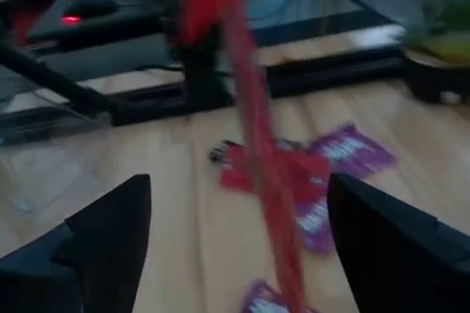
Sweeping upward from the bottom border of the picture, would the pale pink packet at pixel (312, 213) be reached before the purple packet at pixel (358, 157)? yes
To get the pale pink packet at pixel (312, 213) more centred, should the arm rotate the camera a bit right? yes
